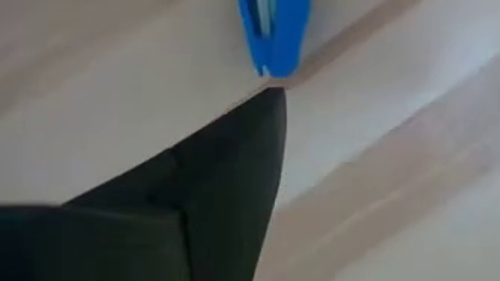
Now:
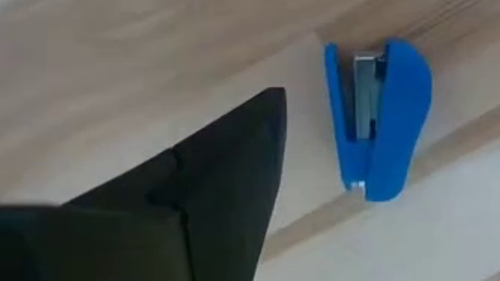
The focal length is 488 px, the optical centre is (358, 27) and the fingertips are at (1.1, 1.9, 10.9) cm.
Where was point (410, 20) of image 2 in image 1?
out of view
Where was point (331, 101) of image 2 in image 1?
[241, 12]
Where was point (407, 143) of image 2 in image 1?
[297, 33]
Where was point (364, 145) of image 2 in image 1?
[267, 38]
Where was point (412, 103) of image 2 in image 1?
[299, 5]
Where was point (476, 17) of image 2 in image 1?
out of view
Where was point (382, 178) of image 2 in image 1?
[281, 59]
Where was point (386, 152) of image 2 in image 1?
[283, 42]
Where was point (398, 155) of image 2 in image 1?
[291, 42]
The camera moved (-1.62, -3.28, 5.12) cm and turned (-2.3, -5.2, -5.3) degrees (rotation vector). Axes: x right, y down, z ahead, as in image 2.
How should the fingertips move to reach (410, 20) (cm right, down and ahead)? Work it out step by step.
Same point in image 1: out of view, so can't triangulate
Depth ≈ 12.7 cm
Right of the camera = (x - centre x) * depth / focal length = (410 - 358) * 12.7 / 488 = 1.4 cm
Down from the camera = (y - centre y) * depth / focal length = (20 - 27) * 12.7 / 488 = -0.2 cm
Offset = (right, down, depth) - fingertips = (1.4, -0.2, 12.7) - (1.1, 1.9, 10.9) = (0.3, -2.1, 1.8) cm
Is that point where the fingertips would close? no
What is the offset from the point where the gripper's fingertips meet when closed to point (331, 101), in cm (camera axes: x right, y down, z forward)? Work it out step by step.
Same point in image 1: (241, 12)
Lens distortion: small
Corrected for the turn = (241, 12) rotated by (2.3, 5.2, 5.3) degrees = (289, -16)
Shift in y = -16 - 101 = -117 px
Pixels from centre = -16 - 27 = -43 px
Depth = (focal length * move down - pixels from centre * move ahead) / shift = (488 * (-3.28) - (-43) * 5.12) / (-117) = (-1600.64 - (-220.16)) / (-117) = -1380.48 / (-117) = 11.8 cm
Right of the camera = (x - centre x) * depth / focal length = (331 - 358) * 11.8 / 488 = -0.7 cm
Down from the camera = (y - centre y) * depth / focal length = (101 - 27) * 11.8 / 488 = 1.8 cm
Offset = (right, down, depth) - fingertips = (-0.7, 1.8, 11.8) - (1.1, 1.9, 10.9) = (-1.8, -0.1, 0.9) cm
Is that point where the fingertips would close? maybe
